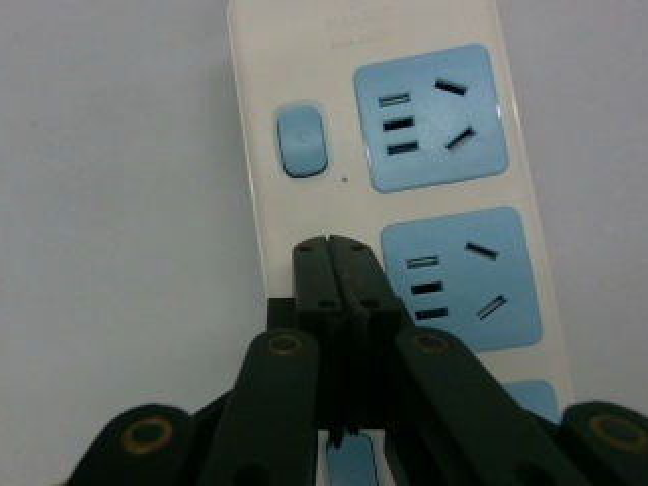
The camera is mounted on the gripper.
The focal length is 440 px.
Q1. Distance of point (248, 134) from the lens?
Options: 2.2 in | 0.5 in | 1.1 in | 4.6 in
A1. 4.6 in

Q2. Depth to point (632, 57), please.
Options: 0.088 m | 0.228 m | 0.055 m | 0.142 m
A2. 0.142 m

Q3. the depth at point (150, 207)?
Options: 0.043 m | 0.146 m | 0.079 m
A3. 0.146 m

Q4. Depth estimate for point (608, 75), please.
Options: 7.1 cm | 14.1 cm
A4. 14.1 cm

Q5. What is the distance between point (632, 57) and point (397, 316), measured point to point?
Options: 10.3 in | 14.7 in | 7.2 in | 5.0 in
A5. 5.0 in

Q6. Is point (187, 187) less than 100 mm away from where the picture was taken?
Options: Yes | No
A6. No

